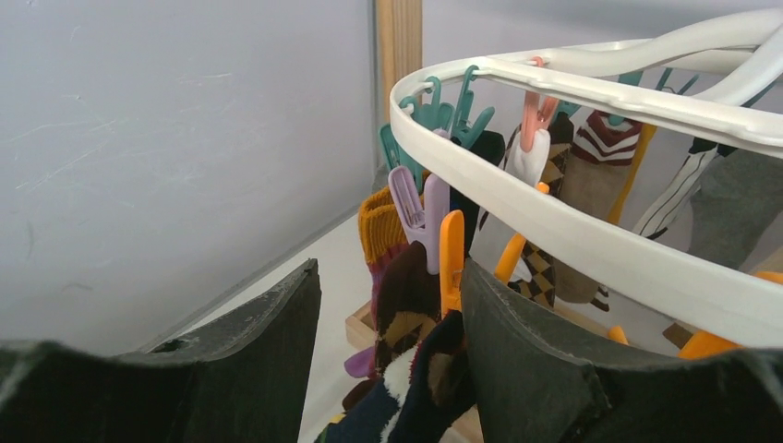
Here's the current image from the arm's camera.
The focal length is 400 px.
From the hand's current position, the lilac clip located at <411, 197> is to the right.
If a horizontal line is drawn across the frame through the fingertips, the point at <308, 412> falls below it.
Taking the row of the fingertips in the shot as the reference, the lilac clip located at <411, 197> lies above it.
